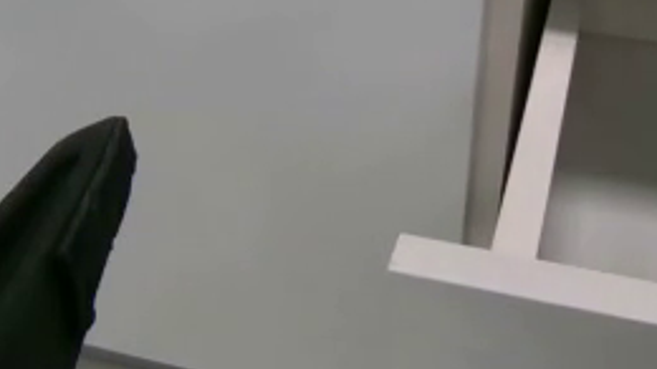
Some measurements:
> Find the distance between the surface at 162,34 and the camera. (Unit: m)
0.510m
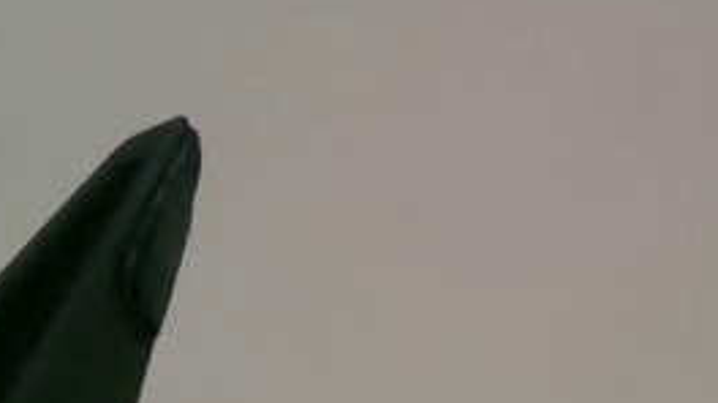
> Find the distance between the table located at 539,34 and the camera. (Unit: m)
0.509m
